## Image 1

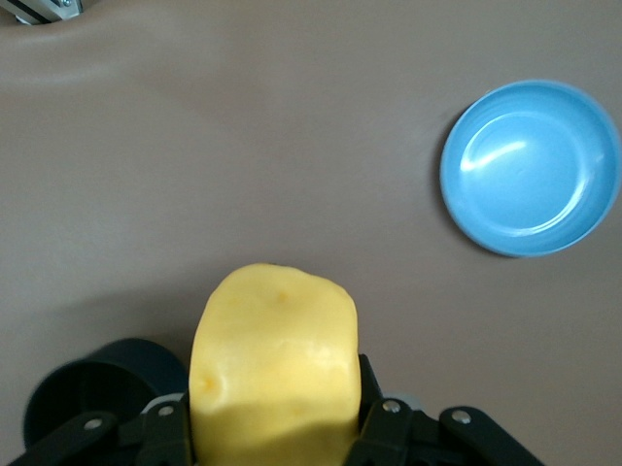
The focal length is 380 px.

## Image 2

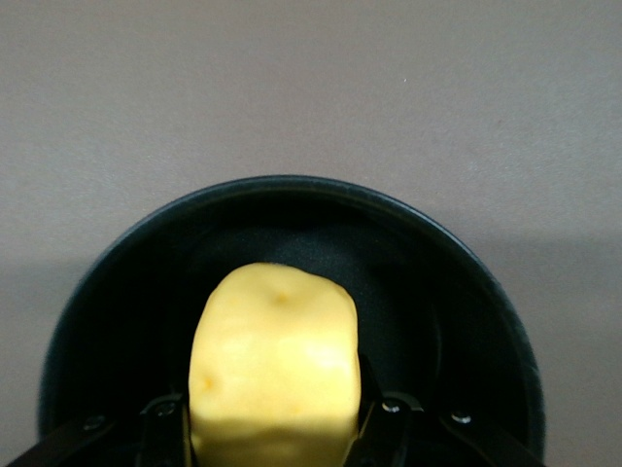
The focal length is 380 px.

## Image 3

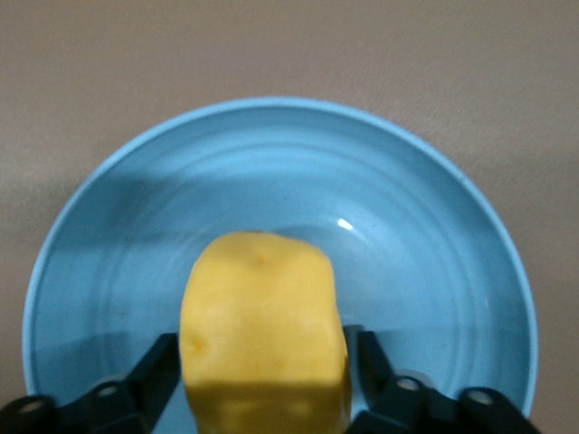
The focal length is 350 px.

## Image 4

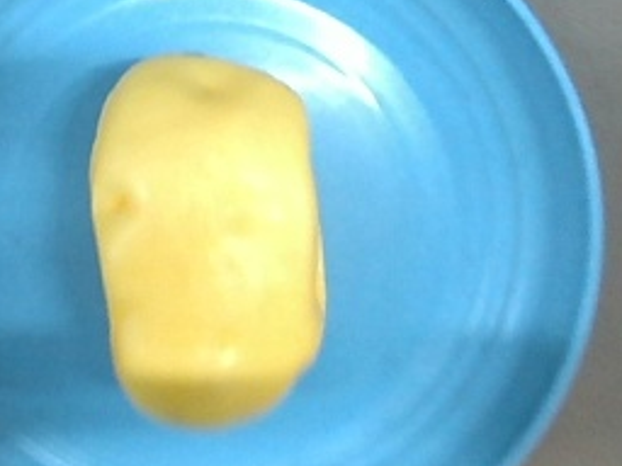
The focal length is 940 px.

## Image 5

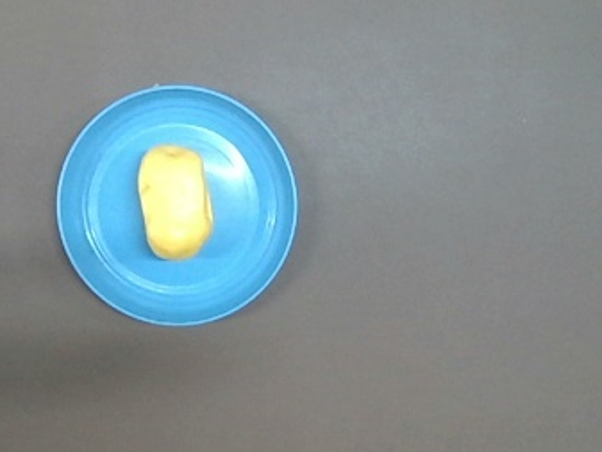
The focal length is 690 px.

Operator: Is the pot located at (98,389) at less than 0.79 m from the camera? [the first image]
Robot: Yes.
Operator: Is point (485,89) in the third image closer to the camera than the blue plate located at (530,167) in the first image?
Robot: Yes.
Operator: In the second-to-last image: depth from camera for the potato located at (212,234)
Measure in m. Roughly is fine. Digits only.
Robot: 0.21
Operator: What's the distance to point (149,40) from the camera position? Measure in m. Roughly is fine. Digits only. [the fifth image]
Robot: 0.57
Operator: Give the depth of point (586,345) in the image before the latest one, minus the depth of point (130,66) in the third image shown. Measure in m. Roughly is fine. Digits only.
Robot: 0.14
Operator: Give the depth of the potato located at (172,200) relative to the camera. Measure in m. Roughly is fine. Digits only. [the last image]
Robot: 0.53
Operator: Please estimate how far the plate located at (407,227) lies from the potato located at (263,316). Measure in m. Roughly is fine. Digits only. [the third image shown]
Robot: 0.07
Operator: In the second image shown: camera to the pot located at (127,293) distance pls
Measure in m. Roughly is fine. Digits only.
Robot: 0.16
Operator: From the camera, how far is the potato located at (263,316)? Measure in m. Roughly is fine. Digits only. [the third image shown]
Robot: 0.11
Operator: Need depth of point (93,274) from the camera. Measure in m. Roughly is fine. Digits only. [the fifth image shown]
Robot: 0.56
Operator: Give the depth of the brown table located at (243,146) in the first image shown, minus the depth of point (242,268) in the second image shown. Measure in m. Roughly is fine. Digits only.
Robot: 0.33
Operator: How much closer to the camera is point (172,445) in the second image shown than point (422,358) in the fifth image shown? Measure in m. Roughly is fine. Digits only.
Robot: 0.52
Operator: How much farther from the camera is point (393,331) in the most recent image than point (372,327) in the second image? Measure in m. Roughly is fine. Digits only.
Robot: 0.41
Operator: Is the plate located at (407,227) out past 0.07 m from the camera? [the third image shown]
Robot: Yes.
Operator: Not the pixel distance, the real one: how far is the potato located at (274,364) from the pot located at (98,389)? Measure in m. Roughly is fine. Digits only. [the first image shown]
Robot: 0.50
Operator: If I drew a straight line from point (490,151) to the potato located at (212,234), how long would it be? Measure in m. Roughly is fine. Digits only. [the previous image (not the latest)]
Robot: 0.08
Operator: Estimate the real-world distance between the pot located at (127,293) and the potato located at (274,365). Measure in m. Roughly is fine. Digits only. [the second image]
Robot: 0.08
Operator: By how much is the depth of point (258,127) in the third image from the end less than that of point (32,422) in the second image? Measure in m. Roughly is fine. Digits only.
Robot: 0.09
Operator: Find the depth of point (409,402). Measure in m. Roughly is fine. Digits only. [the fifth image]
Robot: 0.62
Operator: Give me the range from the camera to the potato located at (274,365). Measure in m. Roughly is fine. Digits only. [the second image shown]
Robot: 0.11
